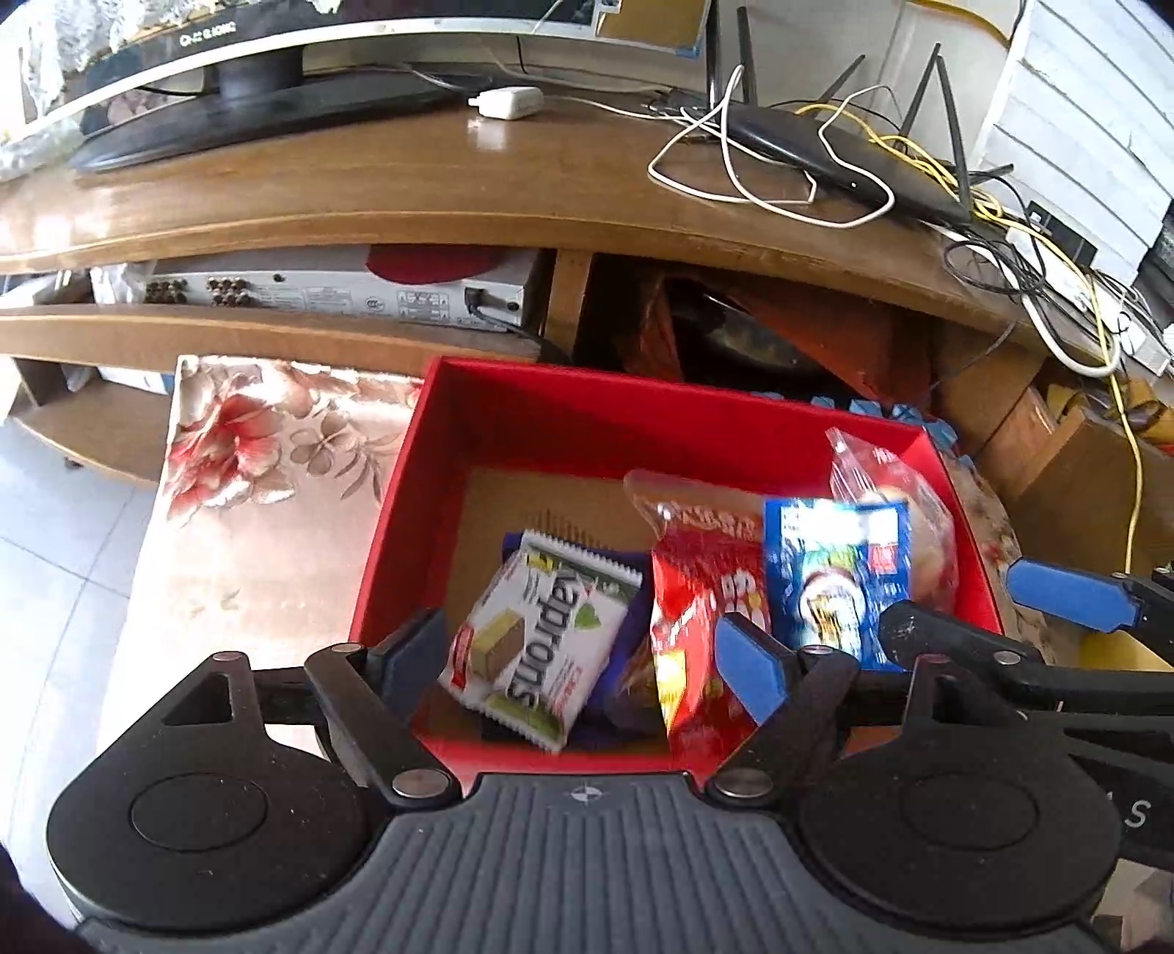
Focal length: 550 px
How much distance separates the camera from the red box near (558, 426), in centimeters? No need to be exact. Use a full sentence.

Looking through the camera, the red box near (558, 426) is about 29 cm away.

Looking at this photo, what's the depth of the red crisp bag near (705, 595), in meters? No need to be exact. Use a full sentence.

Along the camera's viewing axis, the red crisp bag near (705, 595) is 0.20 m out.

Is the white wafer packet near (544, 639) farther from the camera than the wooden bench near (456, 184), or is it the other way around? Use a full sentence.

Of the pair the white wafer packet near (544, 639) and the wooden bench near (456, 184), the one farther out is the wooden bench.

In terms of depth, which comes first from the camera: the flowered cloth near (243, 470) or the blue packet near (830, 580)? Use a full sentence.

Of the flowered cloth near (243, 470) and the blue packet near (830, 580), nearest the camera position is the blue packet.

